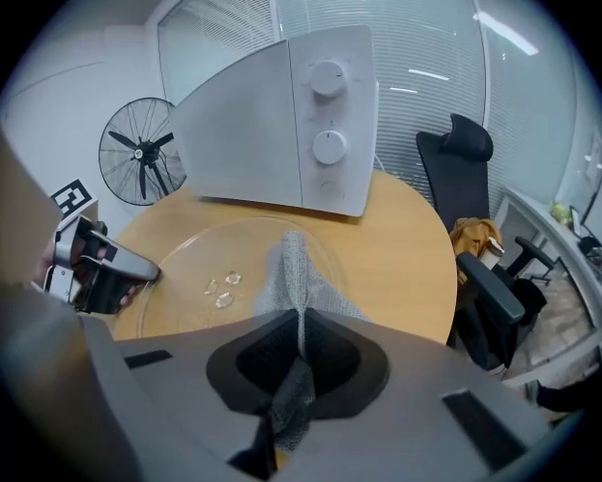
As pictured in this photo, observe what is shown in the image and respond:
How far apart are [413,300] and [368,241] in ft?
0.32

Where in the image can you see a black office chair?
[465,184]

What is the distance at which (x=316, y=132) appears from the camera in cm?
15.3

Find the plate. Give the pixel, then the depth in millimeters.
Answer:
(200,252), 200 millimeters

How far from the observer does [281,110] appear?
0.490 ft

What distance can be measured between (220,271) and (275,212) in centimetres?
14.6

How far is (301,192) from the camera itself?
21.9 cm

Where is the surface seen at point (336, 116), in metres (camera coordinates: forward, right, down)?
(0.131, 0.040, -0.139)

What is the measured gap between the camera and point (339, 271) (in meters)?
0.16

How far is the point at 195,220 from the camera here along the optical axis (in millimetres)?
288

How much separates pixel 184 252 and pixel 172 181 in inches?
44.67

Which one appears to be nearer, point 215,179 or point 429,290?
point 429,290

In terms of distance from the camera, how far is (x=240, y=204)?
31.7 cm

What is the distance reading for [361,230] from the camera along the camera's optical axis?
8.32 inches

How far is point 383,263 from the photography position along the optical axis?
0.16 m

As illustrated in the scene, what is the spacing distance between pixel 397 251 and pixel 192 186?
49.5 centimetres

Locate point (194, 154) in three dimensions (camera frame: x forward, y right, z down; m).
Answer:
(0.261, -0.244, -0.199)

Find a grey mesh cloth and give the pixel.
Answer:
[293, 267]

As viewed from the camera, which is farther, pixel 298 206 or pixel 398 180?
pixel 398 180
